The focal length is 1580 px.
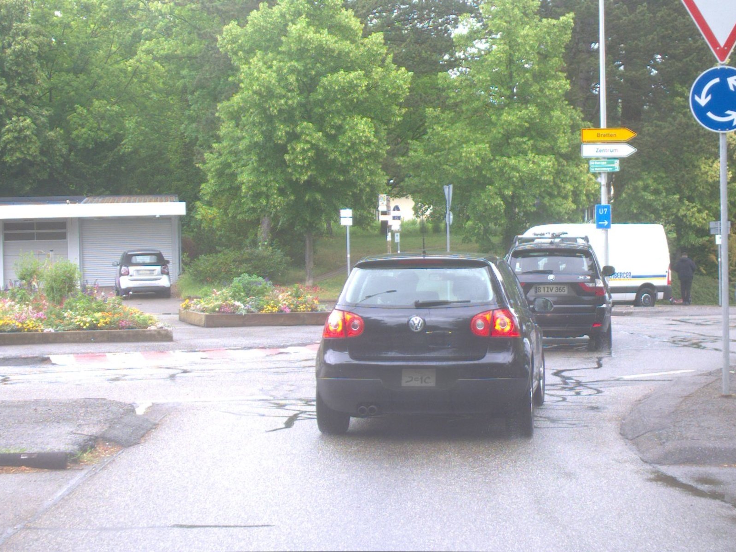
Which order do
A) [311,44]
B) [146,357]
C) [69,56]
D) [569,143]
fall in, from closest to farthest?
[146,357], [311,44], [569,143], [69,56]

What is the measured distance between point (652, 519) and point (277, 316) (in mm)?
20397

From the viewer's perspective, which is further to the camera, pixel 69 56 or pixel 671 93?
pixel 69 56

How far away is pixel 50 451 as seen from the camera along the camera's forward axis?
1093 cm

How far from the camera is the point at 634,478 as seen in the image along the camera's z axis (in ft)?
34.1

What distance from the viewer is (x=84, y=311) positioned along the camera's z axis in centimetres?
2530

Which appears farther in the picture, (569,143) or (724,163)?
(724,163)

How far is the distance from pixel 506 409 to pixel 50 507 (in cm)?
385

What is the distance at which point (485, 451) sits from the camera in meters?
11.7

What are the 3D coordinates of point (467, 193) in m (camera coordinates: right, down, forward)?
(3.33, -2.73, 52.67)

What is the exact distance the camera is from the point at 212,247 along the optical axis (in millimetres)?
58603

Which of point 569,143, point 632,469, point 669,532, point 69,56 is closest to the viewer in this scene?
point 669,532

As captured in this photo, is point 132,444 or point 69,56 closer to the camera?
point 132,444

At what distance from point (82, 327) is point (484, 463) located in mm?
14197

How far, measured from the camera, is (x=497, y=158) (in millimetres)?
51396

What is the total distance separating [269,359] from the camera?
71.0 ft

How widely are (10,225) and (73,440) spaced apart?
46822mm

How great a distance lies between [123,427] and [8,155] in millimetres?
58920

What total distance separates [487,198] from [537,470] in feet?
134

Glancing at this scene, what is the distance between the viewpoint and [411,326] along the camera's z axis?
11942mm

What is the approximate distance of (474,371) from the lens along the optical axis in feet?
38.4

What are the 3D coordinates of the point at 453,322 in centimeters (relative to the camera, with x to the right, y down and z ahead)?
(64, 34, 1180)

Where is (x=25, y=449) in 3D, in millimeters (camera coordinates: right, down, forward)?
(-2427, 1221, 11145)
